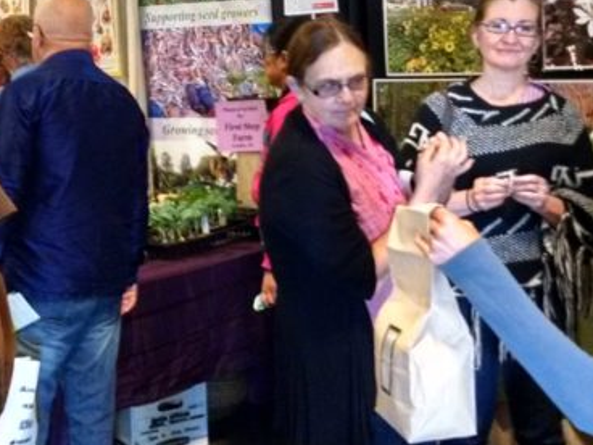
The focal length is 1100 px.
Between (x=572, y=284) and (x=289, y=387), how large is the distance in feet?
2.38

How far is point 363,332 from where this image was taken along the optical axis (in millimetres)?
2201

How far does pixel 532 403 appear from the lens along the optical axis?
8.90 feet

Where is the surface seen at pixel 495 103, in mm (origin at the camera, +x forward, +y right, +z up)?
(2600, 471, 281)

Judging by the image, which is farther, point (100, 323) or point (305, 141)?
point (100, 323)

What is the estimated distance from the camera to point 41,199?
9.44 feet

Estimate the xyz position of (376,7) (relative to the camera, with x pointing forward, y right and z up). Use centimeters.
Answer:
(399, 29, 79)

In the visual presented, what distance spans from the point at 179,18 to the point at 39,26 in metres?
1.85

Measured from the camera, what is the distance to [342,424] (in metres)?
2.23

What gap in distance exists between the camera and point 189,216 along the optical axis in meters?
3.90

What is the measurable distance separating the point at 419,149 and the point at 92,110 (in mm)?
869

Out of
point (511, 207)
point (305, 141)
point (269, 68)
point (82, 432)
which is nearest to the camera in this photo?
point (305, 141)

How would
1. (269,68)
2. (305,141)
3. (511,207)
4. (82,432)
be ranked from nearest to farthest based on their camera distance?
(305,141)
(511,207)
(82,432)
(269,68)

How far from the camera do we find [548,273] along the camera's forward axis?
8.61ft

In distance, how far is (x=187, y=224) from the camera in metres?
3.88

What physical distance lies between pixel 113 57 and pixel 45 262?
2224 millimetres

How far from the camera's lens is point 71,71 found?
9.34ft

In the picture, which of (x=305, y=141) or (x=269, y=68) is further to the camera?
(x=269, y=68)

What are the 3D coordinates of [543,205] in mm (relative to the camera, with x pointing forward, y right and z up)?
(2460, 549, 39)

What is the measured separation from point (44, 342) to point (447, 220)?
1.78 metres

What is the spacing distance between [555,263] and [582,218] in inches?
4.9

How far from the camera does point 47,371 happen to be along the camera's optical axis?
2.97 m
